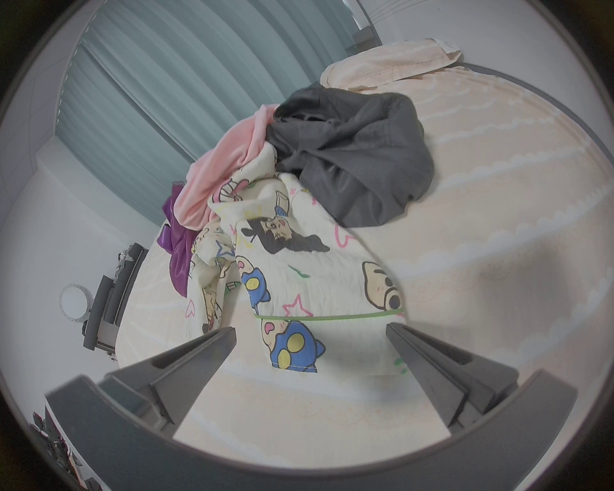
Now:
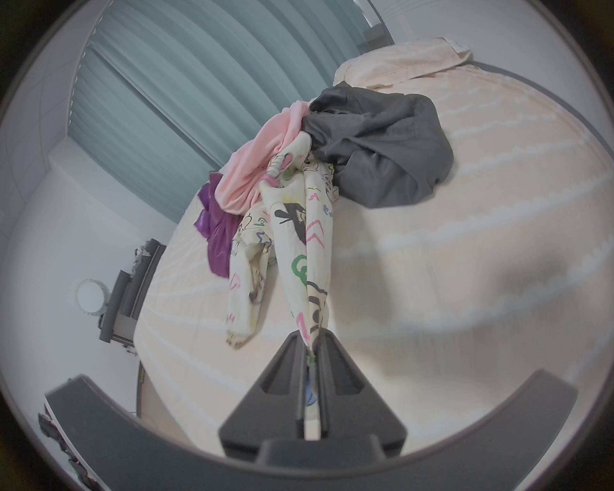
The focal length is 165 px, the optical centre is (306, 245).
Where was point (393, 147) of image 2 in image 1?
[356, 159]
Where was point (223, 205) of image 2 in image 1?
[180, 221]
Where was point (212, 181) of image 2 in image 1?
[174, 194]
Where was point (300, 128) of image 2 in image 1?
[265, 138]
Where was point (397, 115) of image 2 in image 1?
[365, 119]
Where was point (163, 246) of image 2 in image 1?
[146, 251]
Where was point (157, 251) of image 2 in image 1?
[140, 256]
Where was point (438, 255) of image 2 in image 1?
[404, 292]
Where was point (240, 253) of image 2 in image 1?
[194, 278]
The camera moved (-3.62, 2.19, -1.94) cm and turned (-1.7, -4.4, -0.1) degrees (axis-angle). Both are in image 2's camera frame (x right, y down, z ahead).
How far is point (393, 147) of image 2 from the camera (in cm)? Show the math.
Match in image 1: (356, 159)
Lens distortion: too large to triangulate
Estimated depth: about 13.9 cm
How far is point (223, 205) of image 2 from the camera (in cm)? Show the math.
Match in image 1: (180, 221)
Lens distortion: too large to triangulate
Estimated depth: about 22.3 cm
